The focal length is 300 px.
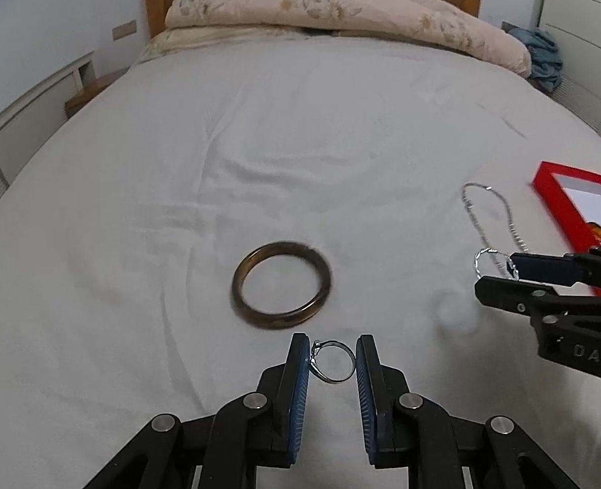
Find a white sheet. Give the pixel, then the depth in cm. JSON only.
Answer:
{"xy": [276, 138], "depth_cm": 38.7}

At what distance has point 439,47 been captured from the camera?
3.281 ft

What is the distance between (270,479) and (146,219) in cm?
26.6

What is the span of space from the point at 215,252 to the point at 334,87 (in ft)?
1.465

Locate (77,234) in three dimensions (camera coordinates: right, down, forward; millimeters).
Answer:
(-267, -17, 286)

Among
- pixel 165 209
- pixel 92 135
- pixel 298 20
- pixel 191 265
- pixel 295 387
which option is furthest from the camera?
pixel 298 20

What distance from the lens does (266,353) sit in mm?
190

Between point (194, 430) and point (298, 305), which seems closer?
point (194, 430)

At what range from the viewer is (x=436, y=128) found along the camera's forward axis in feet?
1.354

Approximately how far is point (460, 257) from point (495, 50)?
131.4cm

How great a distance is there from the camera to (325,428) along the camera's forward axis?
0.154m

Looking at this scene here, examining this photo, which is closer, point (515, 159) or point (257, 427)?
point (257, 427)

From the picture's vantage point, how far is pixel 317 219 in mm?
275

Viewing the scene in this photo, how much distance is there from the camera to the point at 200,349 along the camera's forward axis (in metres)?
0.193

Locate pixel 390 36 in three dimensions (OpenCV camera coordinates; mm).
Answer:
(347, -884, 999)

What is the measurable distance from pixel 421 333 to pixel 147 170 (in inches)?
14.64

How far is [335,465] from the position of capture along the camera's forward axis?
138 millimetres

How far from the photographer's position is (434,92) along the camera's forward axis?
55.1 cm

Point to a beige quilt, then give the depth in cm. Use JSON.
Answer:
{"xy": [340, 16], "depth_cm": 93.3}
